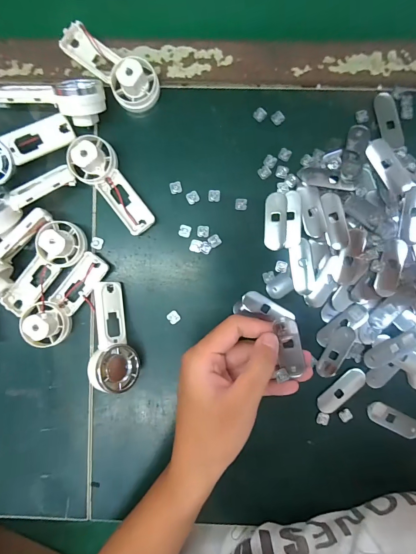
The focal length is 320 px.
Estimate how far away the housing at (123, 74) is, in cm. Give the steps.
Opposite edges: (70, 23), (156, 103)
Actual span: about 9.9 cm
Span in the image = sqrt((156 - 70)^2 + (103 - 23)^2) = 117 px
Depth = focal length * actual span / span in the image = 320 * 9.9 / 117 = 27.1 cm
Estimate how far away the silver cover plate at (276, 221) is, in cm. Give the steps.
Opposite edges: (276, 192), (274, 251)
Actual span: about 5.2 cm
Span in the image = sqrt((276 - 274)^2 + (251 - 192)^2) = 59 px
Depth = focal length * actual span / span in the image = 320 * 5.2 / 59 = 28.2 cm
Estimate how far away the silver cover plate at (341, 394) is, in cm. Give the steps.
Opposite edges: (319, 411), (363, 372)
Actual span: about 5.3 cm
Span in the image = sqrt((363 - 319)^2 + (411 - 372)^2) = 59 px
Depth = focal length * actual span / span in the image = 320 * 5.3 / 59 = 28.7 cm
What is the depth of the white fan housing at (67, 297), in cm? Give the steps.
Opposite edges: (26, 343), (107, 264)
Actual span: about 9.9 cm
Span in the image = sqrt((107 - 26)^2 + (343 - 264)^2) = 113 px
Depth = focal length * actual span / span in the image = 320 * 9.9 / 113 = 28.0 cm
